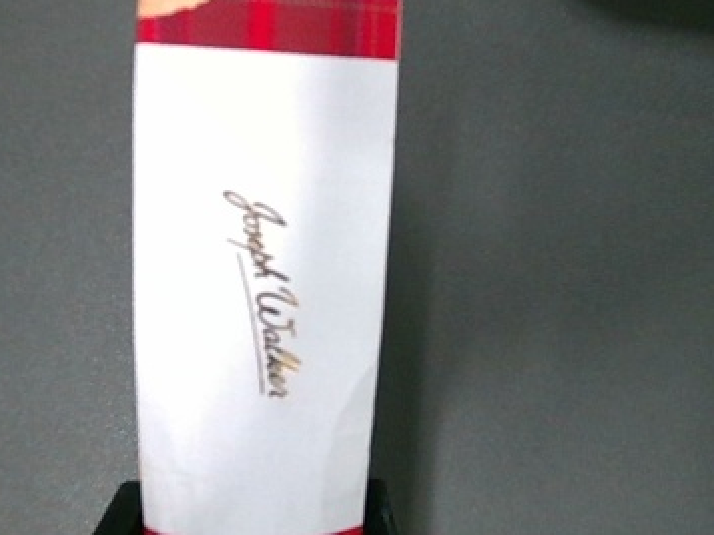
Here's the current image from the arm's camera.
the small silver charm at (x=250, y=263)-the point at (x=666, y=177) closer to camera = Not found.
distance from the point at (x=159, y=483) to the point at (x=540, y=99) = 13 centimeters.
